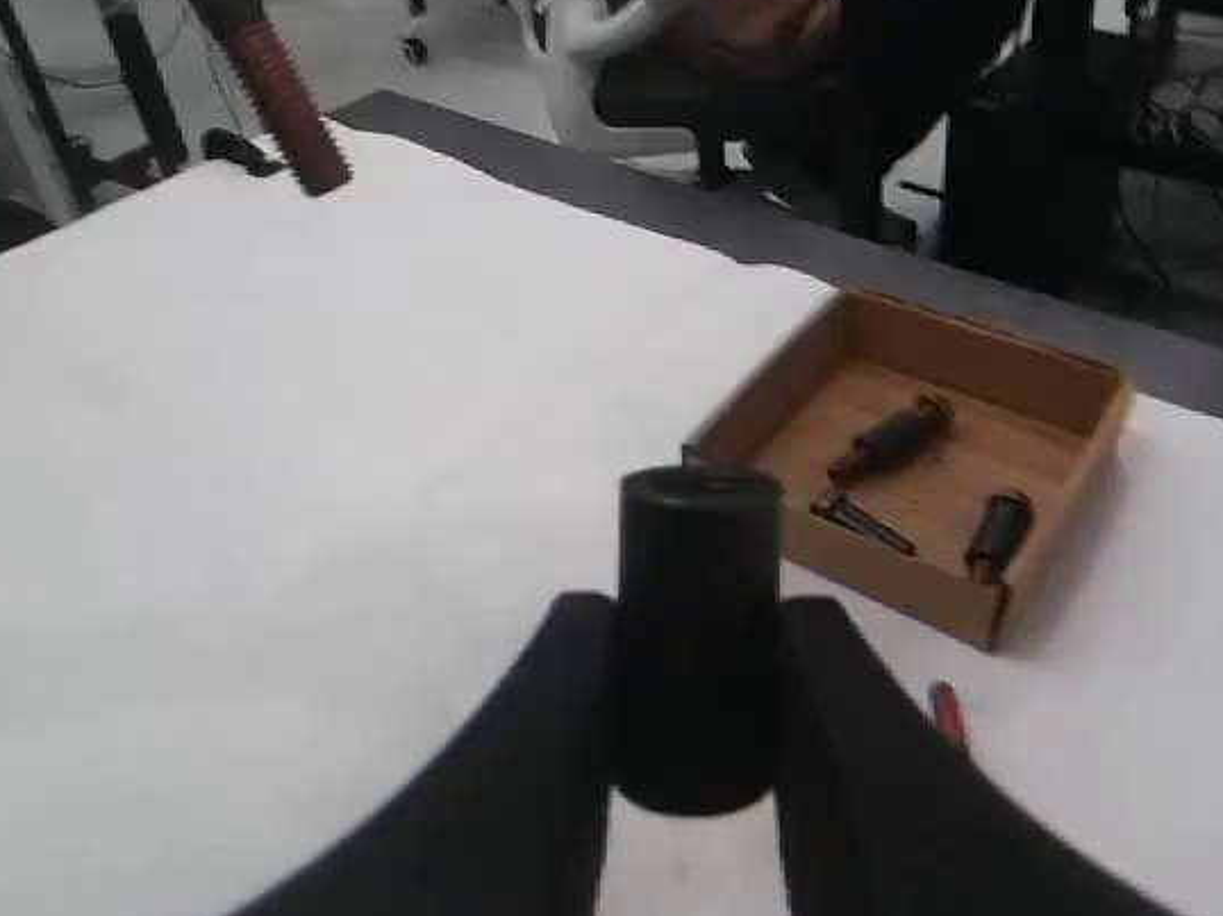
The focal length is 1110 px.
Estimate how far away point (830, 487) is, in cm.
52.7
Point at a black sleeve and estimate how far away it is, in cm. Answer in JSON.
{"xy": [696, 628], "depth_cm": 11.3}
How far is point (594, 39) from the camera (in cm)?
154.7
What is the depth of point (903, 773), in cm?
8.2
